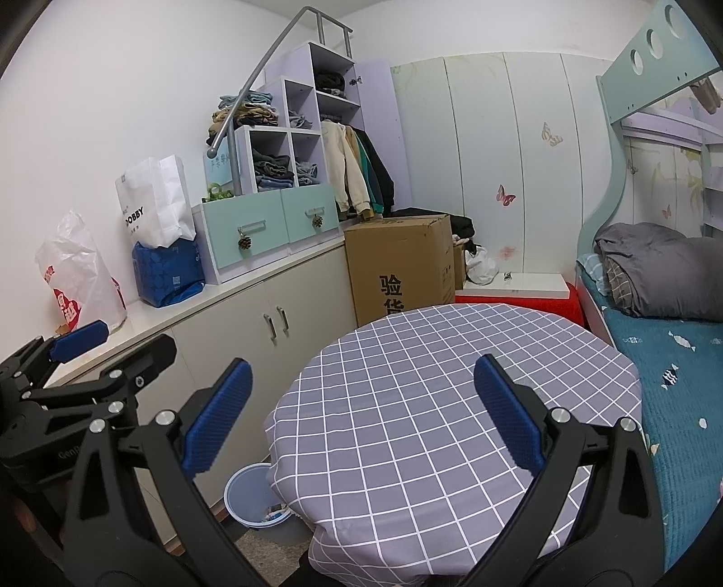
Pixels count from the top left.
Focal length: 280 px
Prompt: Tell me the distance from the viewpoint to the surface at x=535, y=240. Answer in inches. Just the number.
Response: 59.1

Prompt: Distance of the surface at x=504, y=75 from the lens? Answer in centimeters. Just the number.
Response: 121.8

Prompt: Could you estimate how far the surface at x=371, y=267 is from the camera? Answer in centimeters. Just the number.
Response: 129.9

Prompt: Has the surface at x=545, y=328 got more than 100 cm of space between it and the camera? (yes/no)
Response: no

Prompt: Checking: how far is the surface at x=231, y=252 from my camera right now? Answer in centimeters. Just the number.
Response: 93.2

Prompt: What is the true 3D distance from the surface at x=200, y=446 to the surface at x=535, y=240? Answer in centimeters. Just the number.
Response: 185.3

